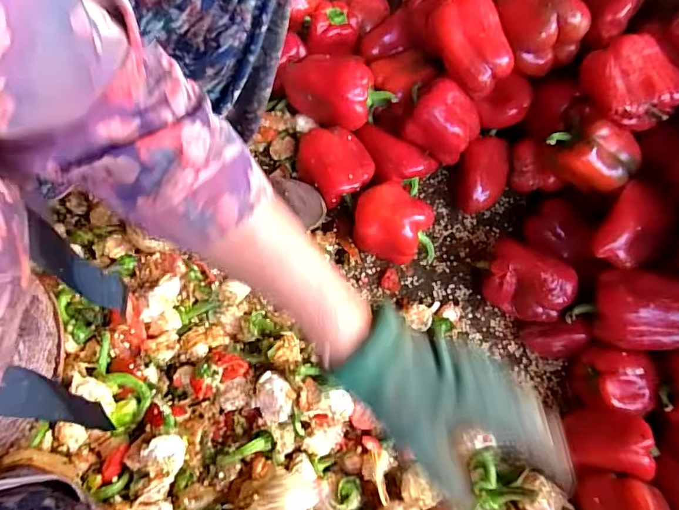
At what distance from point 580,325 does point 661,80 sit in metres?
0.236

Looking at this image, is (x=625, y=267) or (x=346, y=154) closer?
(x=625, y=267)

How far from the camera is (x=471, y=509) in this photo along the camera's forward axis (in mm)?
405

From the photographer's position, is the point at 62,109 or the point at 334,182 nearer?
the point at 62,109

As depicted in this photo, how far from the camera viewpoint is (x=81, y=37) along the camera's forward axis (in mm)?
177

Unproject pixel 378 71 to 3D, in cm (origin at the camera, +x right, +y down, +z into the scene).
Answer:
(4.9, -23.0, 57.9)

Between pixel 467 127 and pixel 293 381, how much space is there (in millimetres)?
333

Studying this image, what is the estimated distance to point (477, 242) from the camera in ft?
1.877

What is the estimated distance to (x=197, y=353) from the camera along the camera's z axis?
0.481 m

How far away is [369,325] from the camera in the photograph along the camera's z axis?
0.883 feet

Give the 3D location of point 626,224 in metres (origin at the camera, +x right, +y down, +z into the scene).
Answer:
(0.262, -0.028, 0.421)

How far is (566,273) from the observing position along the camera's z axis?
468 millimetres

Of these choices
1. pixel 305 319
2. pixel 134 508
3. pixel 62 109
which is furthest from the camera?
pixel 134 508

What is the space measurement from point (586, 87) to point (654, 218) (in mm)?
137

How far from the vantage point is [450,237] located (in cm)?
57.8

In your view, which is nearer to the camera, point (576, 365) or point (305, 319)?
point (305, 319)

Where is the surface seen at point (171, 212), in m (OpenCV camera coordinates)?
(-0.089, -0.022, 0.244)

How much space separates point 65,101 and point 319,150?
1.274 ft

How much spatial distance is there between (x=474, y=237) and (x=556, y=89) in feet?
0.613

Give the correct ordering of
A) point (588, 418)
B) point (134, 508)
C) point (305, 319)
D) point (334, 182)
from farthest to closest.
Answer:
point (334, 182), point (588, 418), point (134, 508), point (305, 319)

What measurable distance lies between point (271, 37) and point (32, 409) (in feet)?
0.985

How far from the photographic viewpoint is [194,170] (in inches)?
9.28

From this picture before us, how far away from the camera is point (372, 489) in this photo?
0.445 m
